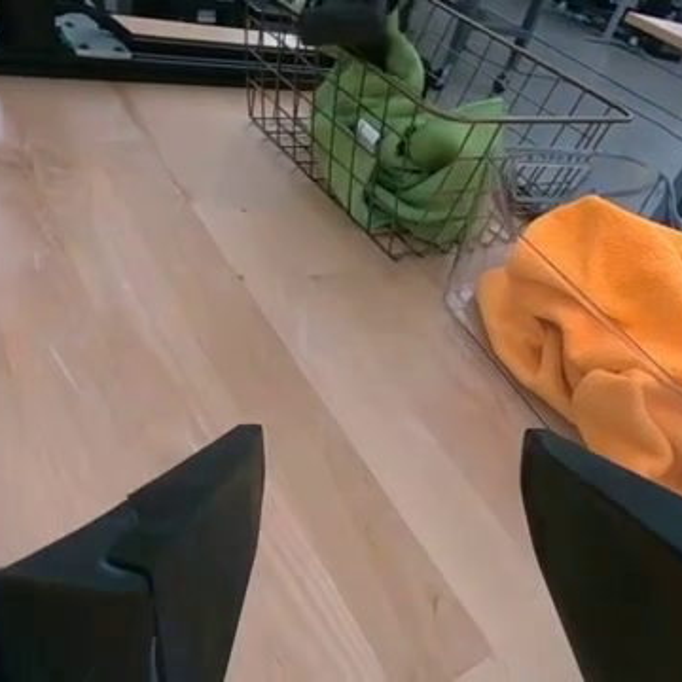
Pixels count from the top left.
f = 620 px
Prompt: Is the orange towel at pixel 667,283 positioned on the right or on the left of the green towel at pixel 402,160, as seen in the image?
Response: right

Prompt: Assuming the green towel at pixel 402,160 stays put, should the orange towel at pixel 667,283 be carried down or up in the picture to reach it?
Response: up

